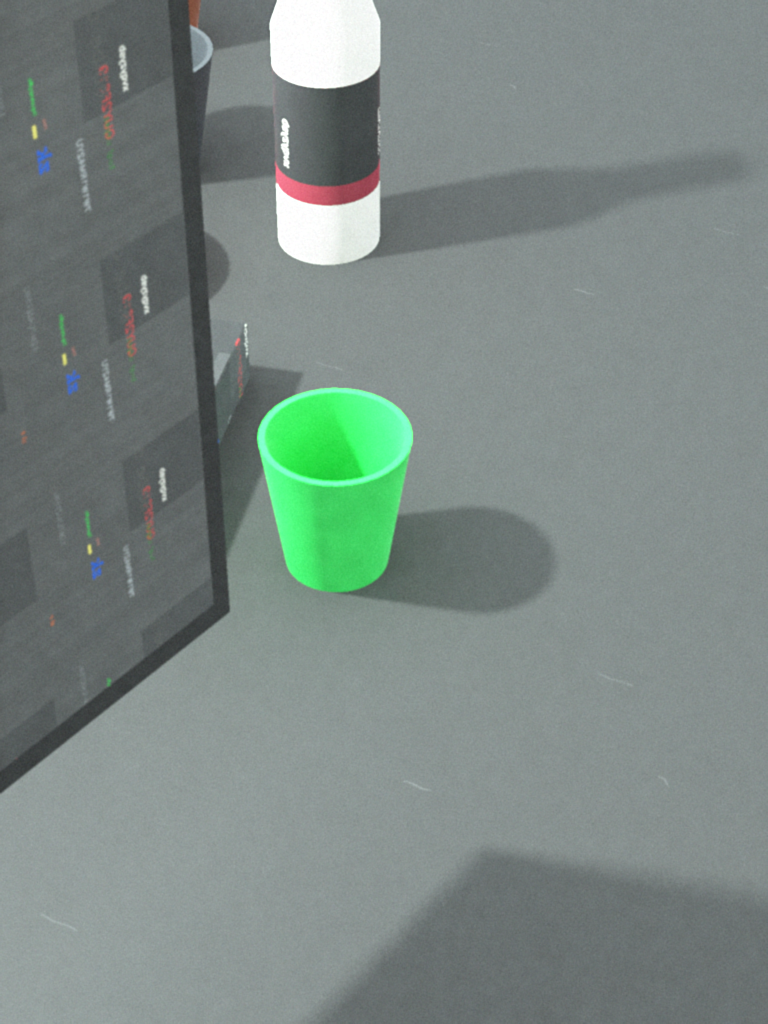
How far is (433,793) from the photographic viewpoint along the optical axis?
81.6 centimetres

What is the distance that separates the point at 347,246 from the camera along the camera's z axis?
1.111 metres

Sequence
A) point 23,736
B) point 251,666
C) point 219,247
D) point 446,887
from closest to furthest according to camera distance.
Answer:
point 23,736 → point 446,887 → point 251,666 → point 219,247

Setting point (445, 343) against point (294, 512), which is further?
point (445, 343)

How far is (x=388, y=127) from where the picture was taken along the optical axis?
4.052 feet

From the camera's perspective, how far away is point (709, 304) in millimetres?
1088

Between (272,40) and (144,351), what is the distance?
477 mm

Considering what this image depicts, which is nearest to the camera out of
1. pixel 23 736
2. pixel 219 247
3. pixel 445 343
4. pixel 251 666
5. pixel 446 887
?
pixel 23 736

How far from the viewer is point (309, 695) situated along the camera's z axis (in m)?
0.859

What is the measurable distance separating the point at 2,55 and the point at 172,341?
0.444ft

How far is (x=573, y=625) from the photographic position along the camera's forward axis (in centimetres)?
89.3

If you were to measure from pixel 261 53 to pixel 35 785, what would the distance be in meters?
0.656

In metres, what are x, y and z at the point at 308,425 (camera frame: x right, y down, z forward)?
(-0.036, -0.041, 0.908)

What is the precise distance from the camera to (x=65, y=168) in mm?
551

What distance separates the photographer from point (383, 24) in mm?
1341

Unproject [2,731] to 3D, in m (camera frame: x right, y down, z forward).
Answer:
(-0.129, 0.074, 0.644)

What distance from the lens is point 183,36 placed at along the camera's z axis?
56.7cm

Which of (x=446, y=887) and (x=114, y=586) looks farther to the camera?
(x=446, y=887)

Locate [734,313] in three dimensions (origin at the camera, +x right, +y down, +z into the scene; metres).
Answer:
(0.198, -0.112, 1.081)

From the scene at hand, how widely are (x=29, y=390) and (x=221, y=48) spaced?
30.95 inches

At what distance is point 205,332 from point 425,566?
1.007 ft

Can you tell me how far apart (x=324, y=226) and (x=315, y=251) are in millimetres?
19
